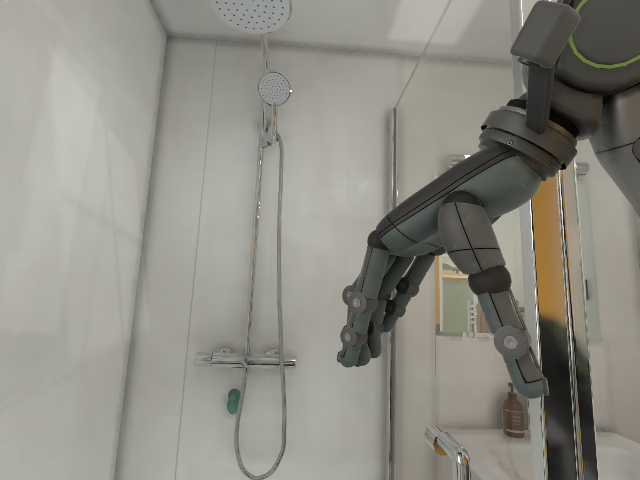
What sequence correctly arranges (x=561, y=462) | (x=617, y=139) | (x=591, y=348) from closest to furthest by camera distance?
(x=617, y=139) < (x=561, y=462) < (x=591, y=348)

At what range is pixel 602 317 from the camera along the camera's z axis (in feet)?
4.20

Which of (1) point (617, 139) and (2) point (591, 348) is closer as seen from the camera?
(1) point (617, 139)

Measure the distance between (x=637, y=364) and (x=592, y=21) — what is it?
59.21 inches

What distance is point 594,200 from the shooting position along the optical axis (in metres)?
1.35

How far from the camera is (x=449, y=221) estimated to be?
0.25 metres

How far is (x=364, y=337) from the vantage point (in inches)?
12.24

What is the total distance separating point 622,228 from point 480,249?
4.859 ft

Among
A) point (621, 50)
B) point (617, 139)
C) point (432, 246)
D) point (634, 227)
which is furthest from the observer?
point (634, 227)

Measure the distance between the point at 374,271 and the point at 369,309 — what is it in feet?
0.11

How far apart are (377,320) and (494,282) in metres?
0.13

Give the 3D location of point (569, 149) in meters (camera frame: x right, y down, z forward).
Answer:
(0.165, -0.060, 0.243)

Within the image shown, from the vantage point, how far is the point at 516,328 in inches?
9.06

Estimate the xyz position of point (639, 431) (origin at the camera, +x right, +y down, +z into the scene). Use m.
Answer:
(1.065, 0.638, 1.226)

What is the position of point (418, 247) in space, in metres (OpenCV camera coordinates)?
(0.082, 0.006, 0.308)

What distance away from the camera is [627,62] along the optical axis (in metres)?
0.22

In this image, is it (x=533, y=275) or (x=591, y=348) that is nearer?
(x=533, y=275)

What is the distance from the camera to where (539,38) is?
0.18 metres

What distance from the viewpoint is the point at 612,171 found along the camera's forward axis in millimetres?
256

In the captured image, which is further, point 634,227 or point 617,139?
point 634,227

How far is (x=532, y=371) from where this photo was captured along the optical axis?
0.23 metres

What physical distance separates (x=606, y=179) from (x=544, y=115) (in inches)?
58.19

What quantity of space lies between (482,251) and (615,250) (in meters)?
1.44
